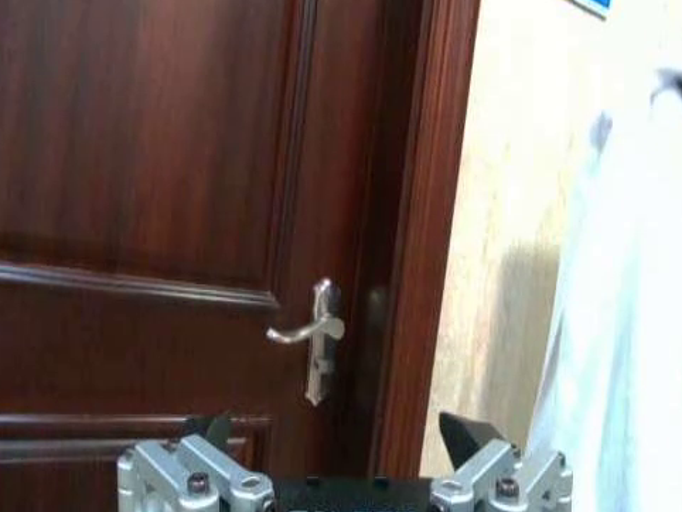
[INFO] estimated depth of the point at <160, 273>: 60.7 centimetres
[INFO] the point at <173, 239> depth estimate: 61.2 centimetres
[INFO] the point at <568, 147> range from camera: 77.5 centimetres
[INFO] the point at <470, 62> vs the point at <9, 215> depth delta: 11.8 centimetres
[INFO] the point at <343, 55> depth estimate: 69.2 centimetres
